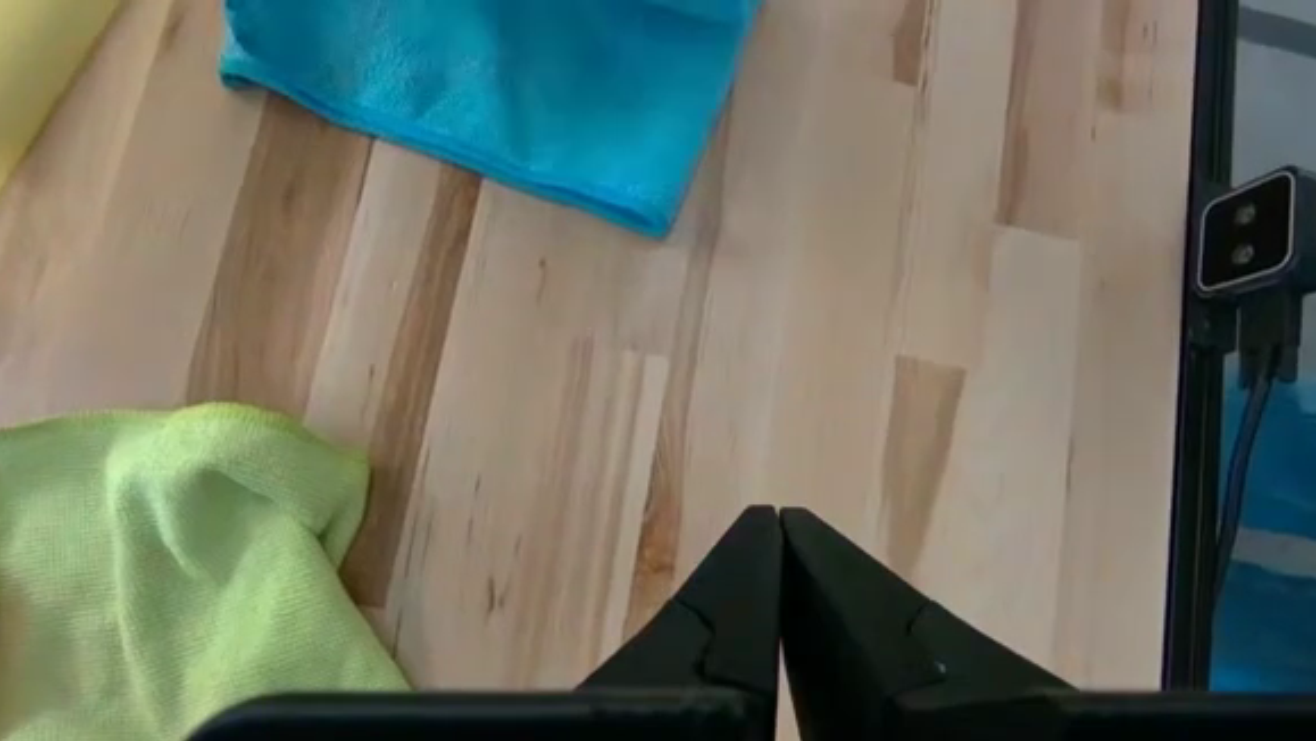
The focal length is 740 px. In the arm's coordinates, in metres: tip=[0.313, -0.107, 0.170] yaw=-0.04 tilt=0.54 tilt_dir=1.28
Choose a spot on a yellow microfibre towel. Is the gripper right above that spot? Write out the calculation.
Yellow microfibre towel: at (173, 519)
Going straight down, the gripper lands at: (680, 545)
Gap right in the picture ≈ -0.169 m
Gap up in the picture ≈ 0.008 m
Picture right, in the arm's axes = (cos(yaw), sin(yaw)) = (cos(-0.04), sin(-0.04)) = (0.999, -0.040)
Picture up, in the arm's axes = (-sin(yaw), cos(yaw)) = (0.040, 0.999)
Move = gap right × picture right + gap up × picture up = -0.169 × (0.999, -0.040) + 0.008 × (0.040, 0.999) = (-0.169, 0.015) m
New position = tip + move = (0.313, -0.107) + (-0.169, 0.015) = (0.144, -0.092) m
Length of the move = √((-0.169)² + 0.015²) = 0.170 m
Lined up (within 0.02 m)? 0.170 ≥ 0.02, so no
